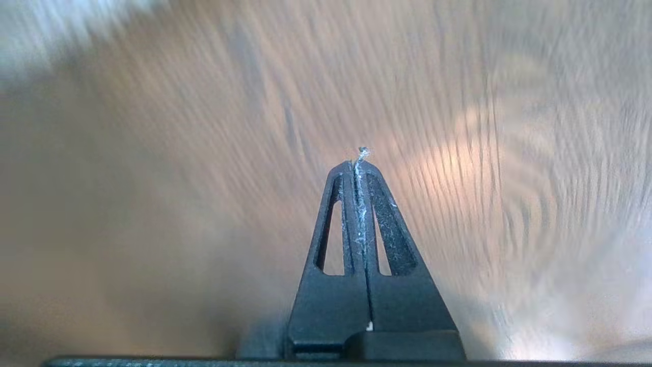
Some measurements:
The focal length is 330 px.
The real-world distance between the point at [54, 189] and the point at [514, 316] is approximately 20.0 in.
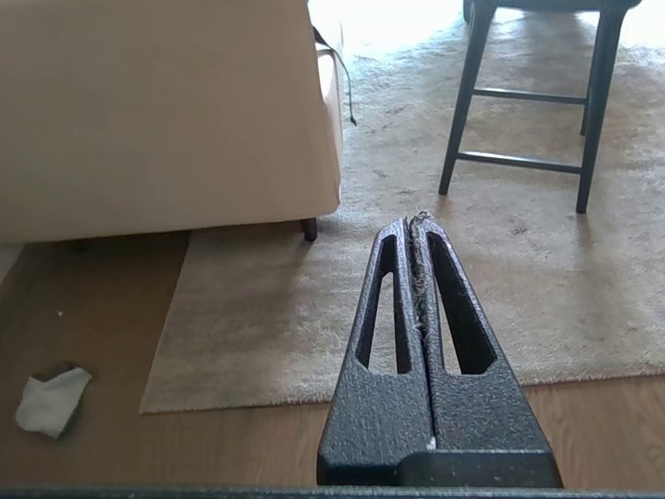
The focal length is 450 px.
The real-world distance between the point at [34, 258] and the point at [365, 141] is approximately 39.0 in.
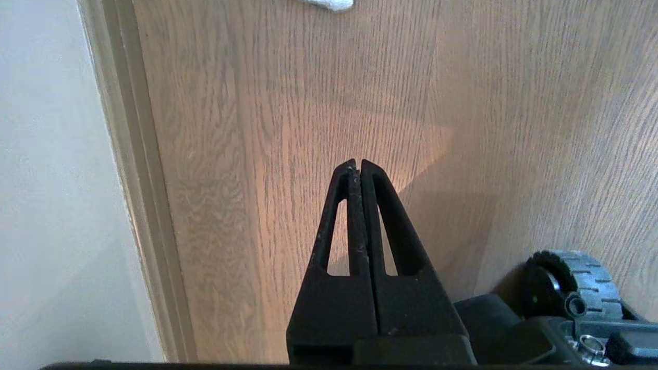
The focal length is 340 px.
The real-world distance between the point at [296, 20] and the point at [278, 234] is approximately 12.1 in.
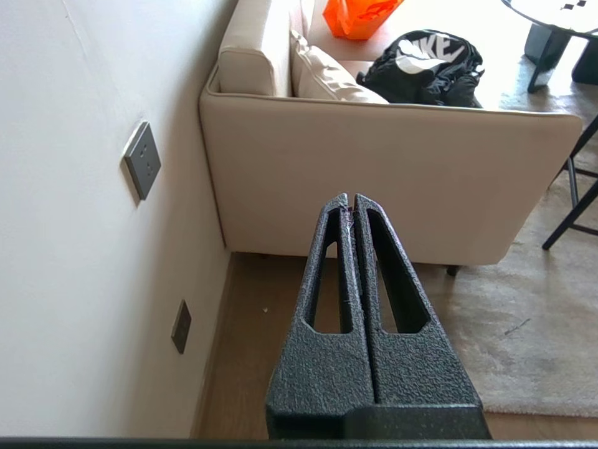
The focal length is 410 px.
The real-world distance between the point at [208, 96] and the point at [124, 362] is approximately 21.4 in.
